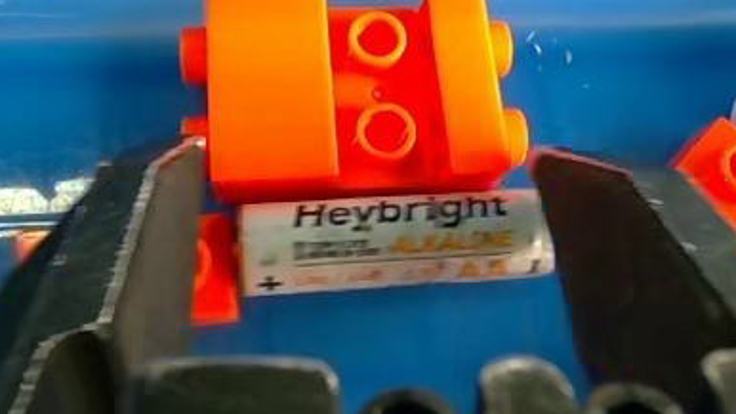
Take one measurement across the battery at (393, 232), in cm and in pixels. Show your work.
Actual size ≈ 1.4 cm
Edge pixels: (391, 197), (396, 285)
Size in pixels = √((396 − 391)² + (285 − 197)²) = 88 px
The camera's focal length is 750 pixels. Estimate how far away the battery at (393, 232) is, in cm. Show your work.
Distance from the camera = focal length × actual size ÷ size in pixels = 750 × 1.4 ÷ 88 = 11.9 cm
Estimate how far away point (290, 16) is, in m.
0.114
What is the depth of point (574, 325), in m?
0.104
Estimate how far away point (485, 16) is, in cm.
11.8
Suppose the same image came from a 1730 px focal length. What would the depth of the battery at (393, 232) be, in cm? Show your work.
Distance from the camera = focal length × actual size ÷ size in pixels = 1730 × 1.4 ÷ 88 = 27.5 cm
